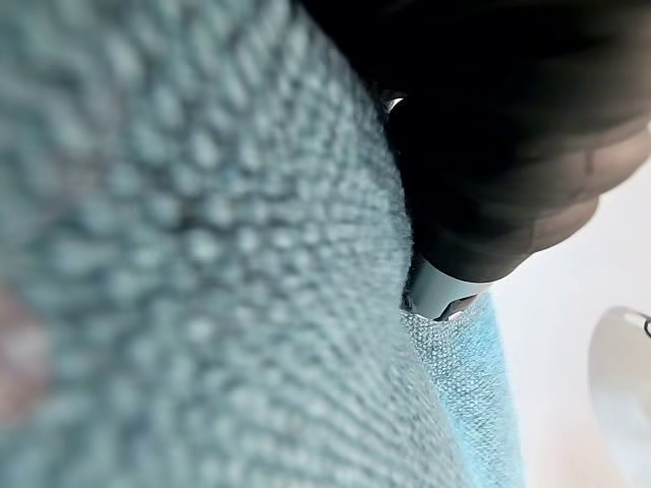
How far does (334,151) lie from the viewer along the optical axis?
0.058 metres

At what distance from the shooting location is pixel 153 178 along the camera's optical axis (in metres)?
0.039

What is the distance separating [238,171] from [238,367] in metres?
0.028

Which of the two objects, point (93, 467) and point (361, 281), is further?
point (361, 281)

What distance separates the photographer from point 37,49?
32 millimetres

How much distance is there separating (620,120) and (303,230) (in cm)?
5.3

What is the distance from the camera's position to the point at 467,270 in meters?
0.074

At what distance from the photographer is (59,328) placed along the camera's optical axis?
3.3 centimetres

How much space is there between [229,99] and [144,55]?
0.035ft

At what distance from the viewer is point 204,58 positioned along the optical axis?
41mm

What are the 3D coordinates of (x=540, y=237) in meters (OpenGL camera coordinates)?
(0.047, 0.006, -0.073)

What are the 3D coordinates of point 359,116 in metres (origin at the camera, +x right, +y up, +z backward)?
(0.005, 0.029, -0.062)

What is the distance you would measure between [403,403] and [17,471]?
60 millimetres

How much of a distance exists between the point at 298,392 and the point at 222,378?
0.043 feet

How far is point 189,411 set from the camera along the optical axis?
0.122 ft

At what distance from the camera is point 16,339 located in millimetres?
35

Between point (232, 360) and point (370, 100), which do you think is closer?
point (232, 360)

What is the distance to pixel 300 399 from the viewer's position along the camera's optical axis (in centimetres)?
4.8

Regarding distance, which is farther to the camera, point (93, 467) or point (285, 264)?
point (285, 264)

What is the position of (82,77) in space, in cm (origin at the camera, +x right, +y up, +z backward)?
(-2.7, 2.0, -3.4)
